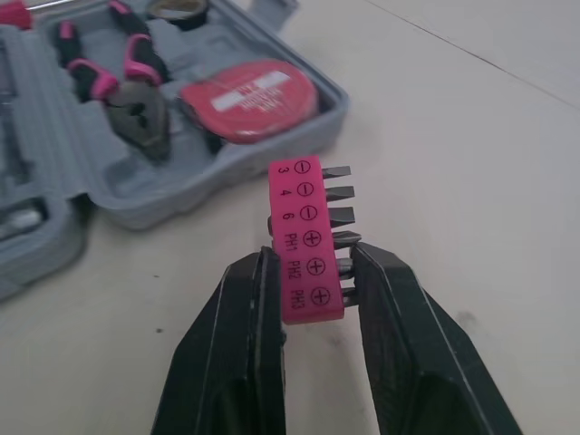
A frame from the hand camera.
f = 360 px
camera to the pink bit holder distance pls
around 0.099 metres
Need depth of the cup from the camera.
I can't find the cup in this picture.
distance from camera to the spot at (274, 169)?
around 0.107 metres
